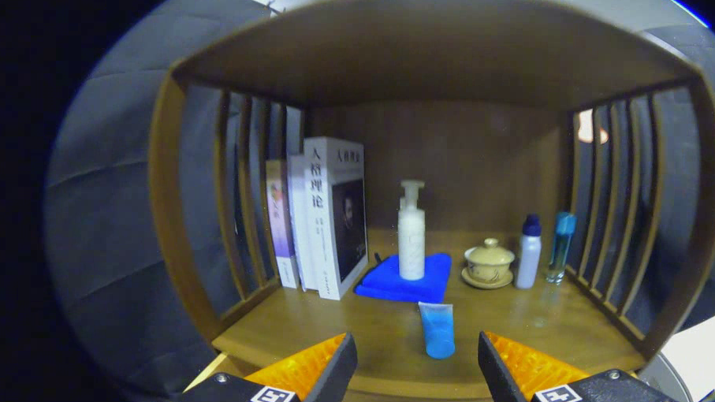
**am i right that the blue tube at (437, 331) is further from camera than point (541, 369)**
Yes.

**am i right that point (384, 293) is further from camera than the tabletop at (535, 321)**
Yes.

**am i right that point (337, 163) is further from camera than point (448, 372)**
Yes.

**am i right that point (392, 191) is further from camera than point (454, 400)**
Yes.

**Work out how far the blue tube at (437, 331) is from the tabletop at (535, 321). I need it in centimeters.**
14.8 cm.

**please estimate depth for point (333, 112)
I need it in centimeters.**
50.5 cm.

